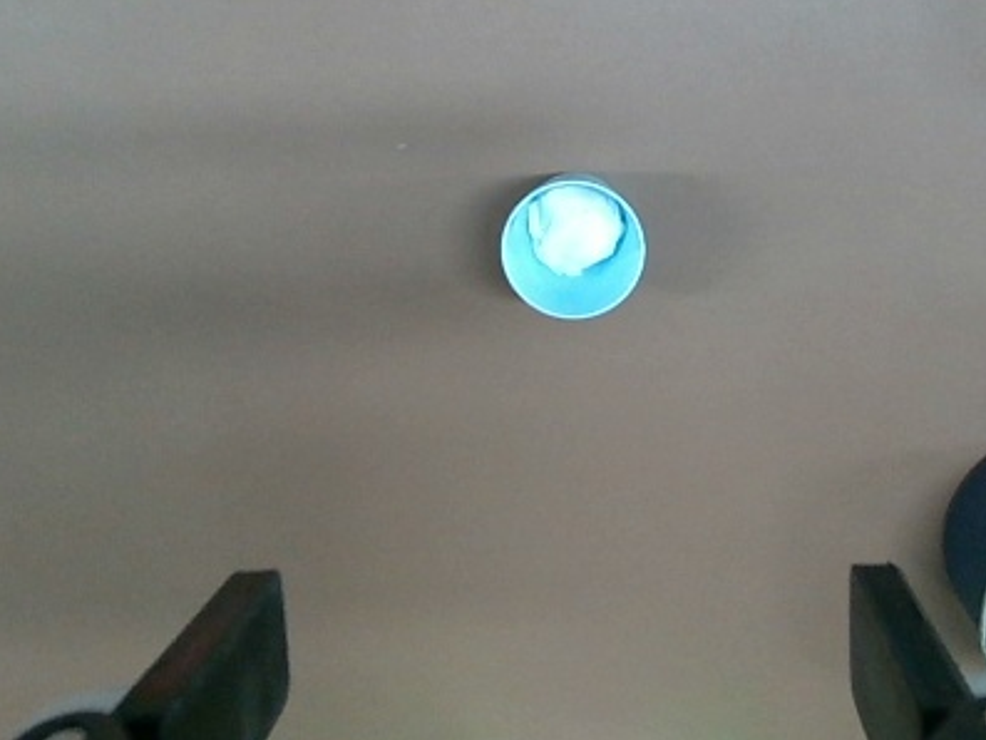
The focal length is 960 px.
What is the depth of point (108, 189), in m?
0.580
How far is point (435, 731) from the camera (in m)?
0.686
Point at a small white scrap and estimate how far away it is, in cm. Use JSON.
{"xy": [574, 224], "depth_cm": 58.9}
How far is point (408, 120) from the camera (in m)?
0.576
